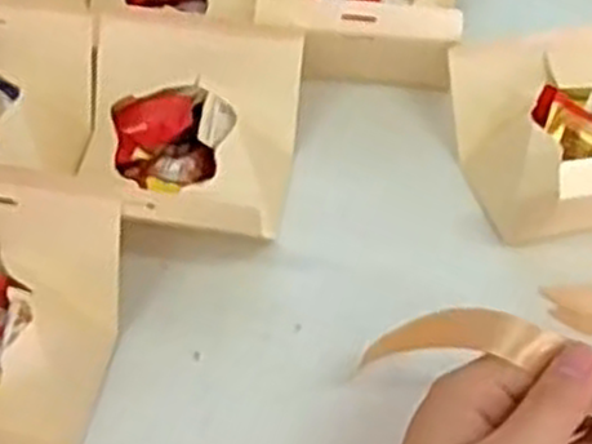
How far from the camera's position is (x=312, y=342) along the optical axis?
0.521 m

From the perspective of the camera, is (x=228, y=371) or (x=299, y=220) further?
(x=299, y=220)

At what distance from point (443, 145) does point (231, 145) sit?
0.474 feet

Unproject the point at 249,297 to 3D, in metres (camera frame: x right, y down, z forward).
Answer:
(-0.026, 0.042, 0.542)

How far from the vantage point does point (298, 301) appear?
21.25 inches

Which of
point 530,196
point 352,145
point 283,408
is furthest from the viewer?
point 352,145

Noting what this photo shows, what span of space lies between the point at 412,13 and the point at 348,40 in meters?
0.042

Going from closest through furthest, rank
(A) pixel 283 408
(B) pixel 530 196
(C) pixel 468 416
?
(C) pixel 468 416, (A) pixel 283 408, (B) pixel 530 196

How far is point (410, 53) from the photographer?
1.951 feet

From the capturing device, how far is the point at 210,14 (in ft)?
2.126

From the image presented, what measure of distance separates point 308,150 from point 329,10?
0.086m

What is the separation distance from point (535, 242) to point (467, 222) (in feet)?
0.135

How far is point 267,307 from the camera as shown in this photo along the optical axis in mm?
538

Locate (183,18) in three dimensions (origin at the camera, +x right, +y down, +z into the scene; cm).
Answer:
(-7.4, -13.5, 65.1)

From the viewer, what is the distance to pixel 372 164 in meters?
0.601

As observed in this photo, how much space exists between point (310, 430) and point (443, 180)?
18.8 cm

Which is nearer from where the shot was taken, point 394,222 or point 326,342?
point 326,342

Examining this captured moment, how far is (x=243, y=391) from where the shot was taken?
502 mm

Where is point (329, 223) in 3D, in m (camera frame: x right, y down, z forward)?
(0.020, 0.001, 0.574)

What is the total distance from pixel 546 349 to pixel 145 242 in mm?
257

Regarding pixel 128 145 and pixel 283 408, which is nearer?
pixel 283 408

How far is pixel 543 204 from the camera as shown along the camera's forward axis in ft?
1.807

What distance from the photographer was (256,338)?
52.4 centimetres
